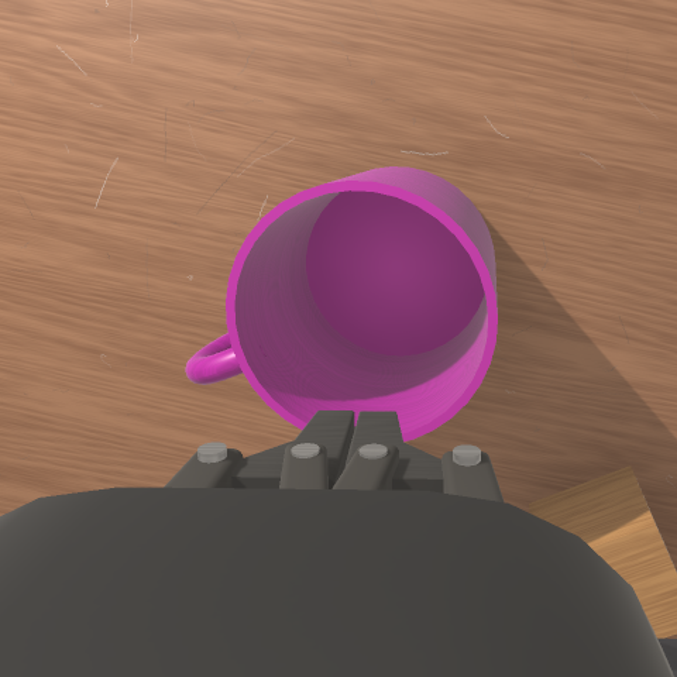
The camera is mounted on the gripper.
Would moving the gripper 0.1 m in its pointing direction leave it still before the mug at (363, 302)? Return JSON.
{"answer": true}
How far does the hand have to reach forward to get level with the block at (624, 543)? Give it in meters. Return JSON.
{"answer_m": 0.120}
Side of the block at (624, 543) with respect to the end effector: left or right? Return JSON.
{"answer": "right"}
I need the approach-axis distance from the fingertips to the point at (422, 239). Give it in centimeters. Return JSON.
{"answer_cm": 17.4}
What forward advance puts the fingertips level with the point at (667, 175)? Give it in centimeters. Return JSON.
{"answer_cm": 17.0}
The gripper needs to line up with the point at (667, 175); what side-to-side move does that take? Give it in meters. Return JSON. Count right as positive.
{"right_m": 0.112}
